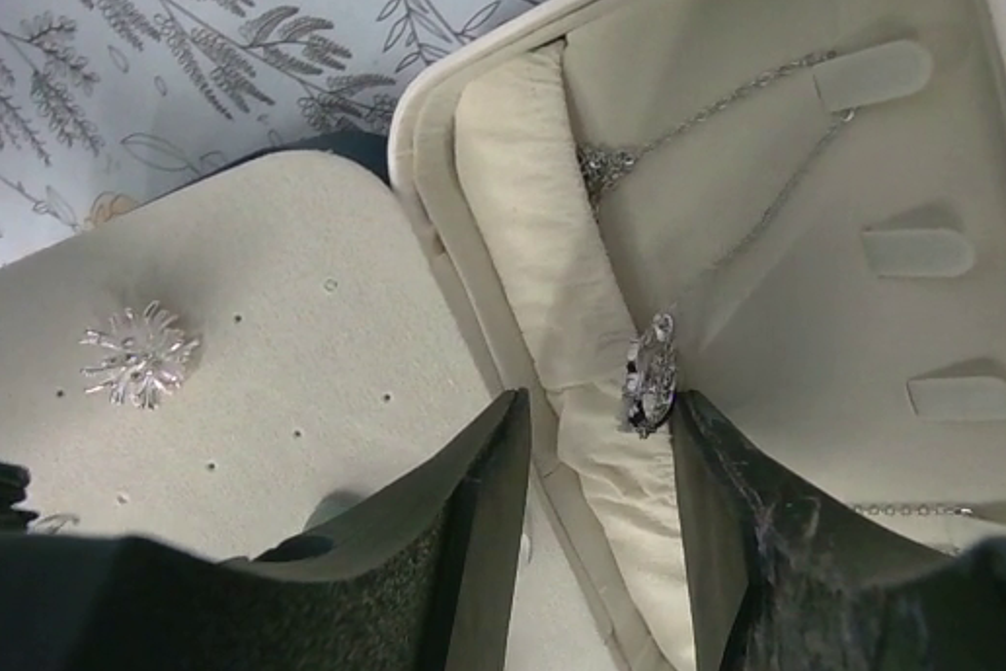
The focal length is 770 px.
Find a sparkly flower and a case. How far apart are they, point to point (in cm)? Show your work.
Sparkly flower: at (145, 369), depth ≈ 15.3 cm
Case: at (899, 340), depth ≈ 12.1 cm
Gap in the image plane ≈ 14.0 cm
Depth gap = 15.3 − 12.1 = 3.2 cm
Straight-line distance = √(gap in the image plane² + depth gap²) = √(14.0² + 3.2²) = 14.4 cm
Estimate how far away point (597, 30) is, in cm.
12.4
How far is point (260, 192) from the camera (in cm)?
14.7
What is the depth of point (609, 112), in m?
0.132
